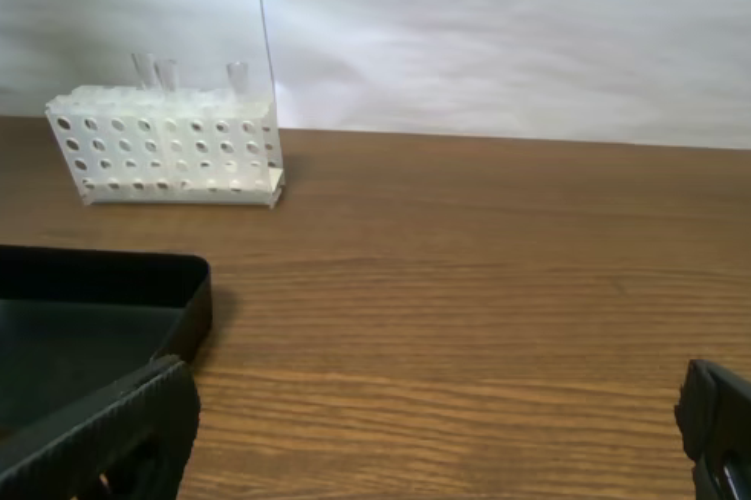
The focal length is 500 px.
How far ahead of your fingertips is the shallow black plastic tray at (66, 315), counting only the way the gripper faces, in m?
0.197
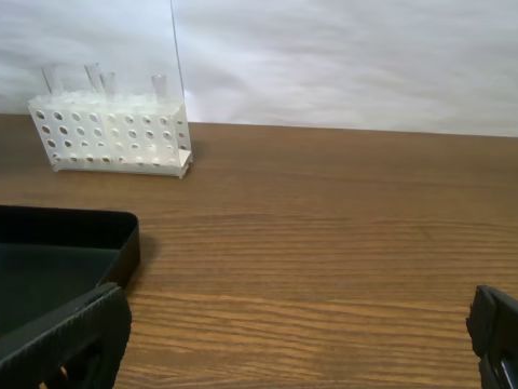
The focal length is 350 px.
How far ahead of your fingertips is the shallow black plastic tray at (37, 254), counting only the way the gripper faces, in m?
0.197
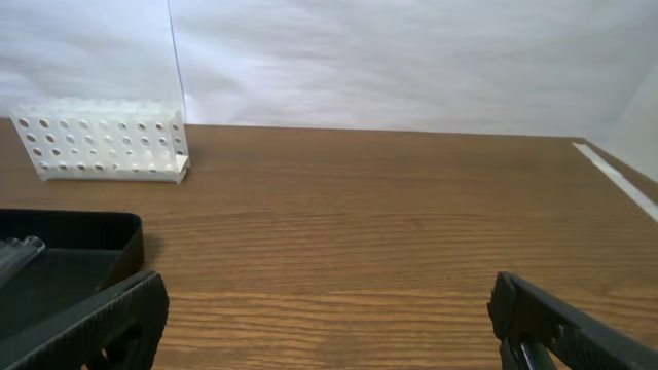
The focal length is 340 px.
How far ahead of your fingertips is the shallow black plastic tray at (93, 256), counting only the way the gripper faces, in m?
0.179
